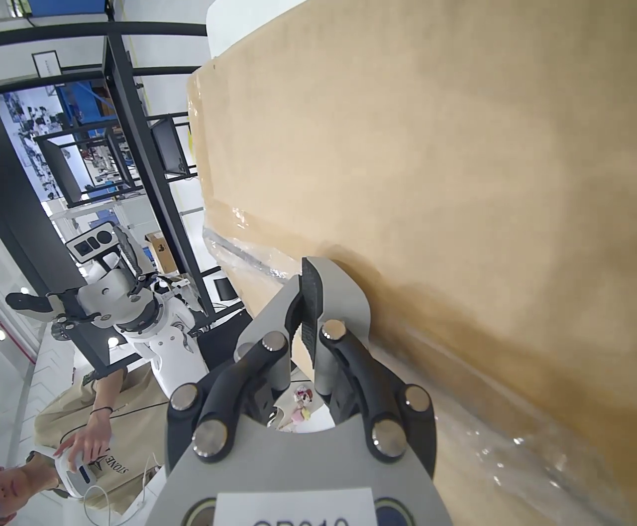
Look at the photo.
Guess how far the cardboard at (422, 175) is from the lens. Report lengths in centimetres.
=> 7.5 cm
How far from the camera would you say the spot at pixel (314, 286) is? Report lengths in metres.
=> 0.101 m
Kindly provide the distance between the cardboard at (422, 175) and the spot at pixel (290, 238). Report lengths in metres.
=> 0.083 m
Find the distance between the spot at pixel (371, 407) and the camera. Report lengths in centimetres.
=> 6.3 cm
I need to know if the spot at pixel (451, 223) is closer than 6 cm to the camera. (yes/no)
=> no
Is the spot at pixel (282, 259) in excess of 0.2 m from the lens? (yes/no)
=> no
